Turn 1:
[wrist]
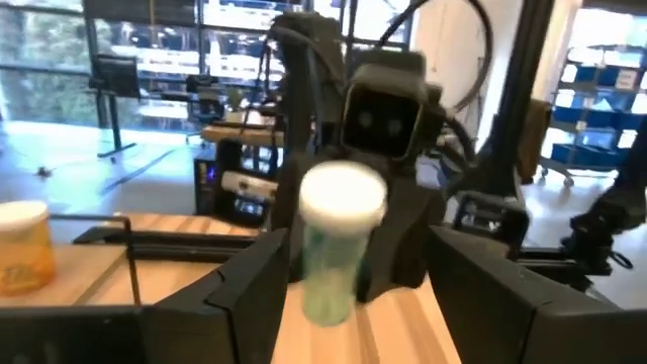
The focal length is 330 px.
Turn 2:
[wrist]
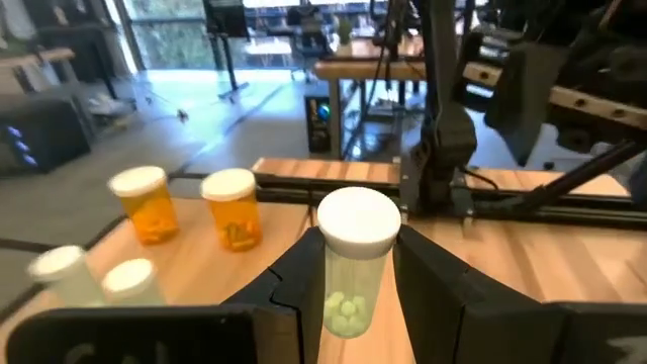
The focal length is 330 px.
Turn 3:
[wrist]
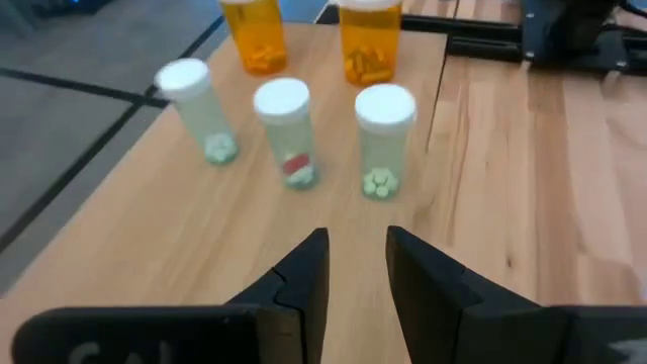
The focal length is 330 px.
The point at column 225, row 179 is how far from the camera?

Roughly 0.20 meters

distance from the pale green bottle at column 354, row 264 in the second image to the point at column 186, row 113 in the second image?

Roughly 3.95 meters

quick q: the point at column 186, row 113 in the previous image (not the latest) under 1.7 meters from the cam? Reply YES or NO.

NO

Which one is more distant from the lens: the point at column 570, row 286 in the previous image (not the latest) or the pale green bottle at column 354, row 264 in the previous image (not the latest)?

The point at column 570, row 286 in the previous image (not the latest)

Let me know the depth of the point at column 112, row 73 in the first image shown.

Roughly 3.50 meters

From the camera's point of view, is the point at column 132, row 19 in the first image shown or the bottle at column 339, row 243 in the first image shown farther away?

The point at column 132, row 19 in the first image shown

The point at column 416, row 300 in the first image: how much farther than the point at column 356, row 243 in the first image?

Roughly 0.43 meters

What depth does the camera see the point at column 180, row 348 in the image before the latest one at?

Roughly 0.04 meters

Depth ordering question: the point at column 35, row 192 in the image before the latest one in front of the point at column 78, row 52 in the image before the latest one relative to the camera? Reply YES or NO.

YES

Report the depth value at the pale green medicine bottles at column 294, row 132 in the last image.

Roughly 0.16 meters

